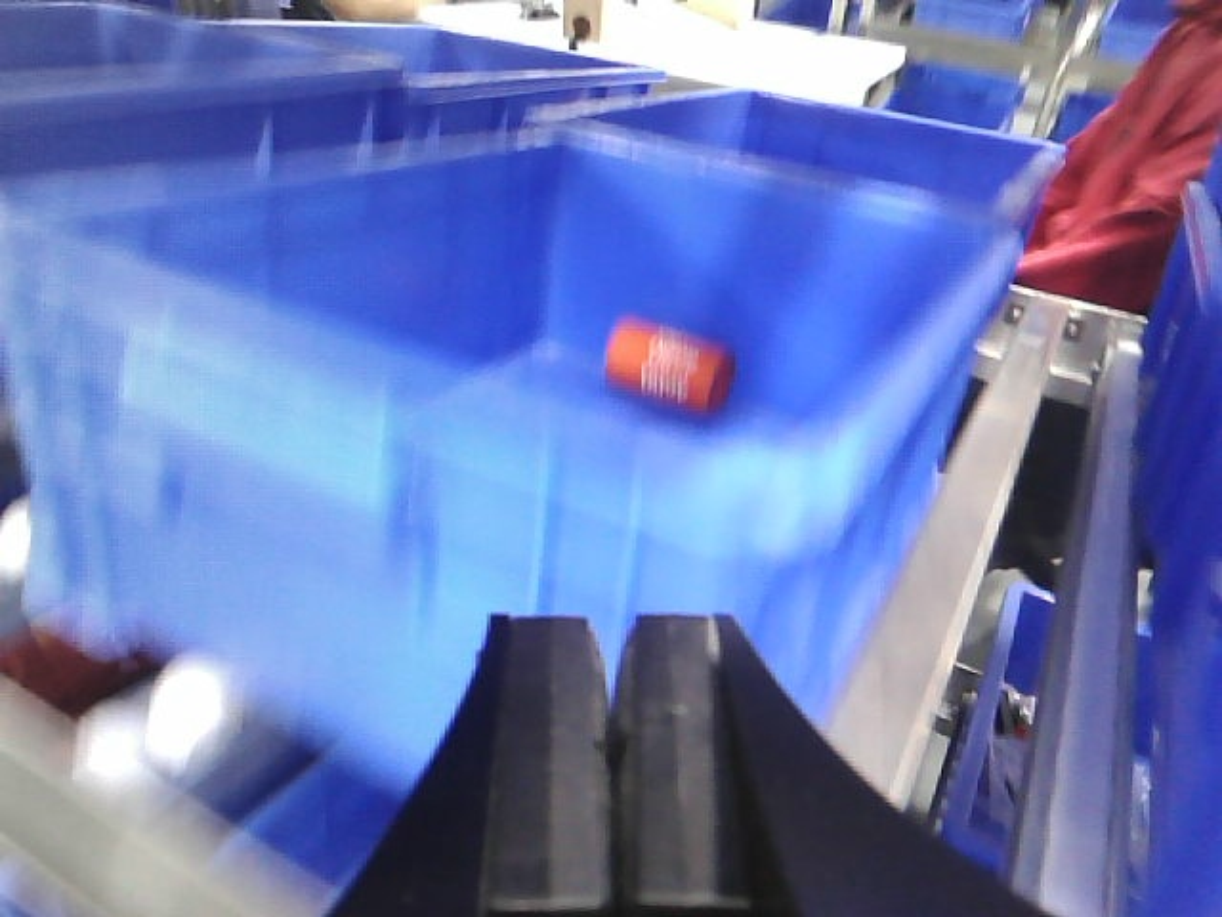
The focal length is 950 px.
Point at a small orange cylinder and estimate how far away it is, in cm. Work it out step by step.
Pixel: (655, 362)
Edges: (608, 347), (731, 384)
Size in the image = √((731 - 608)² + (384 - 347)²) = 128 px
True size ≈ 8.4 cm
Distance from the camera = focal length · true size / size in the image = 950 · 8.4 / 128 = 62.3 cm
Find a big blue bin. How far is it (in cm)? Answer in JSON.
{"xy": [329, 434], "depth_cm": 26.8}
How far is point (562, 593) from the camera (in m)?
0.263
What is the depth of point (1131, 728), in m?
0.413
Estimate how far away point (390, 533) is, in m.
0.283
